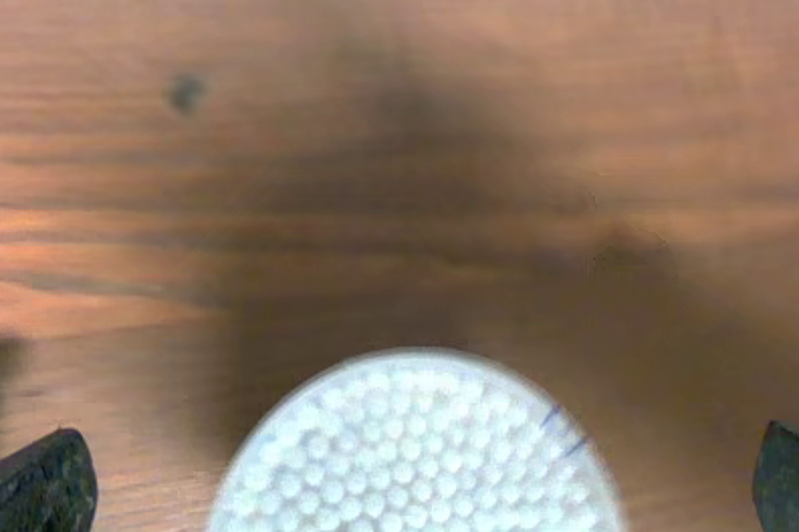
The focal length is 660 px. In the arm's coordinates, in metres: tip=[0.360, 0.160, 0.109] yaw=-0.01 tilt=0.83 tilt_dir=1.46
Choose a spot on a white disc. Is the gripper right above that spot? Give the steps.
White disc: at (418, 484)
Where the gripper would land: (392, 495)
Offset right in the picture ≈ 0.005 m
Offset up in the picture ≈ 0.003 m
Picture right, in the arm's axes = (cos(yaw), sin(yaw)) = (cos(-0.01), sin(-0.01)) = (1.000, -0.010)
Picture up, in the arm's axes = (-sin(yaw), cos(yaw)) = (0.010, 1.000)
Move = offset right * picture right + offset up * picture up = 0.005 * (1.000, -0.010) + 0.003 * (0.010, 1.000) = (0.005, 0.003) m
Goal = tip + move = (0.360, 0.160) + (0.005, 0.003) = (0.365, 0.163) m
Distance to move = sqrt(0.005^2 + 0.003^2) = 0.006 m
Lined up (within 0.02 m)? 0.006 < 0.02, so yes
